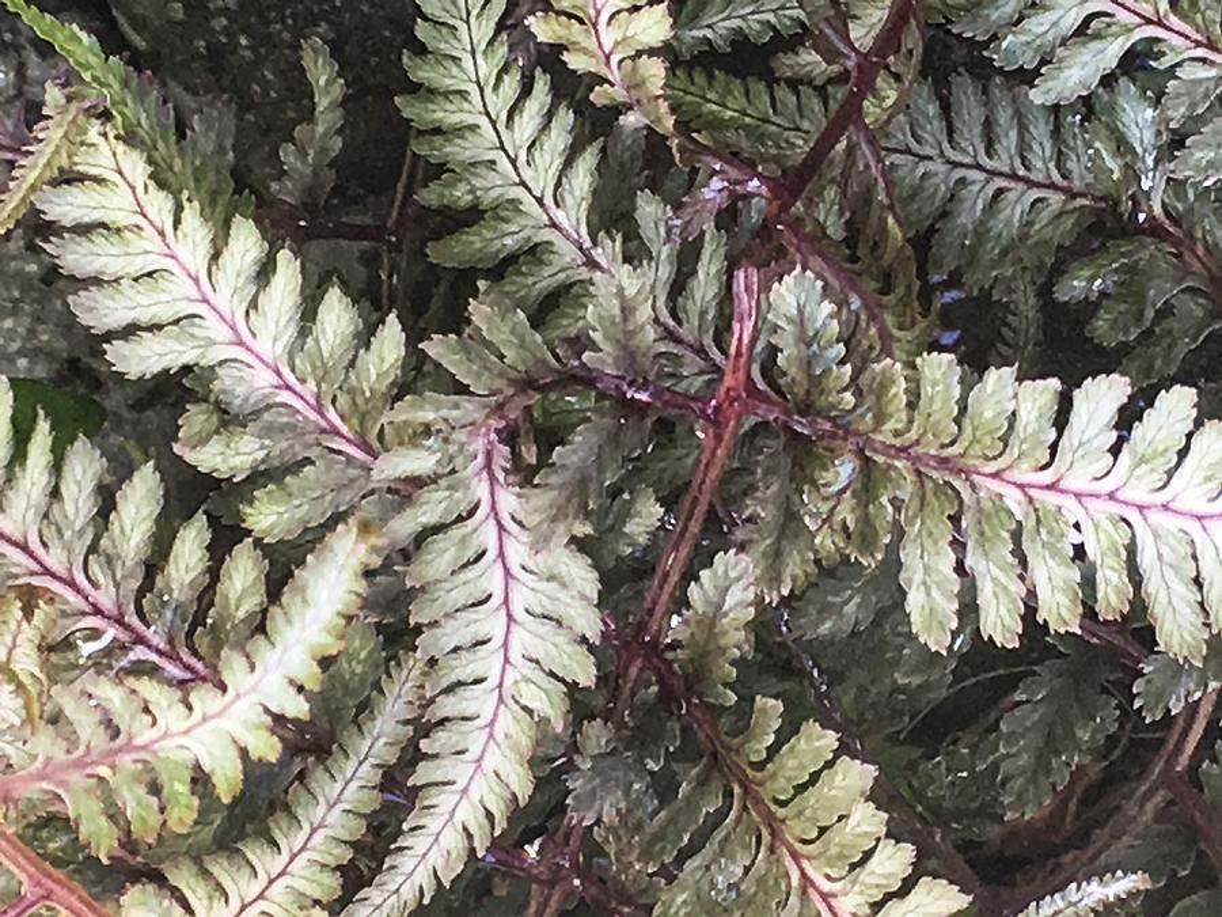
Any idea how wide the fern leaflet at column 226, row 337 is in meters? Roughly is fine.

roughly 0.04 m

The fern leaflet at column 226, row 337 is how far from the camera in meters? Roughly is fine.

roughly 0.34 m

